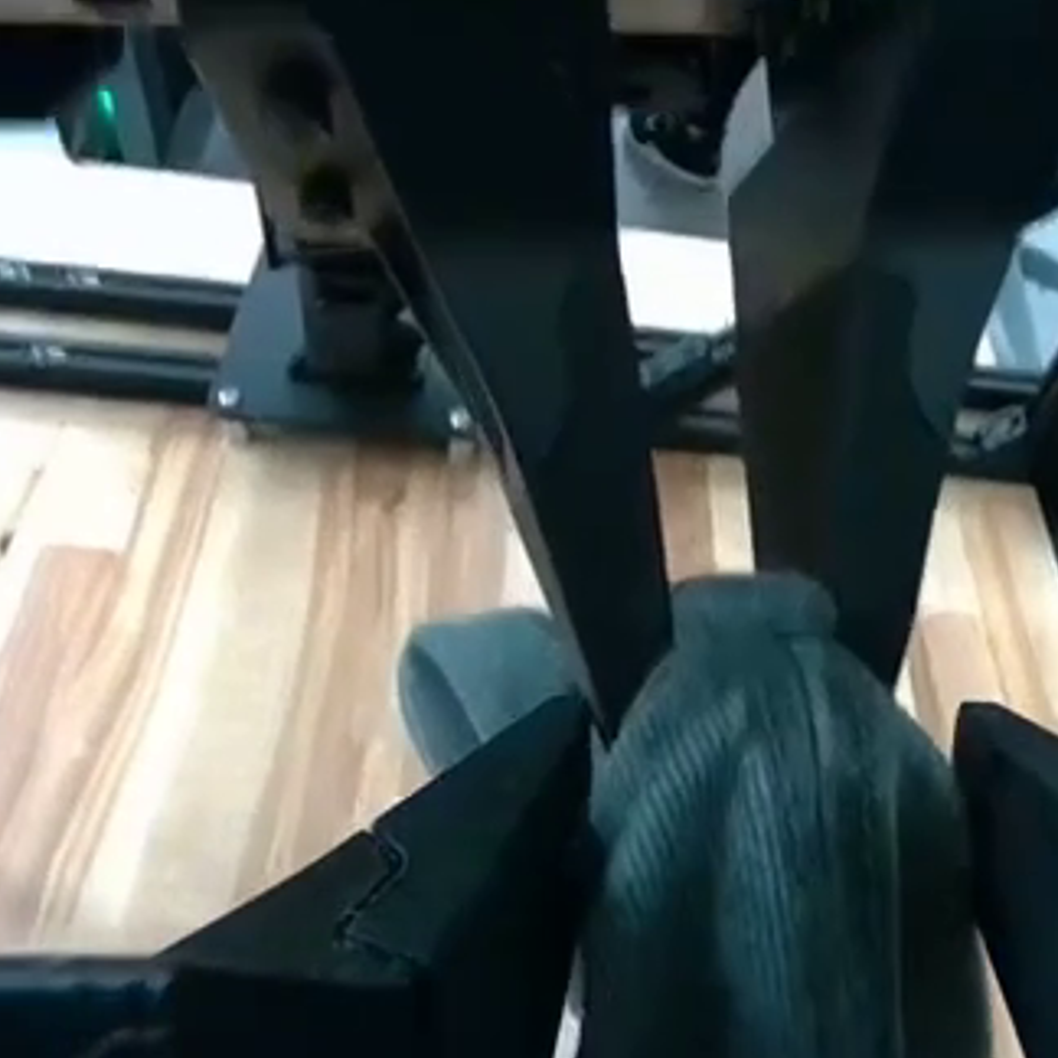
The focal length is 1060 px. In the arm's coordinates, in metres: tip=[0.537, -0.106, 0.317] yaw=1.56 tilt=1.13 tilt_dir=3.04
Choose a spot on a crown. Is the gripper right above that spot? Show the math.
Crown: at (752, 886)
Going straight down, the gripper lands at: (777, 768)
Offset right in the image: about -0.007 m
Offset up in the image: about -0.021 m
Image right, in the arm's axes = (cos(yaw), sin(yaw)) = (cos(1.56), sin(1.56)) = (0.011, 1.000)
Image up, in the arm's axes = (-sin(yaw), cos(yaw)) = (-1.000, 0.011)
Move = offset right * image right + offset up * image up = -0.007 * (0.011, 1.000) + (-0.021) * (-1.000, 0.011) = (0.021, -0.007) m
Goal = tip + move = (0.537, -0.106) + (0.021, -0.007) = (0.558, -0.113) m
Distance to move = sqrt(0.021^2 + (-0.007)^2) = 0.022 m
Lined up (within 0.02 m)? 0.022 >= 0.02, so no
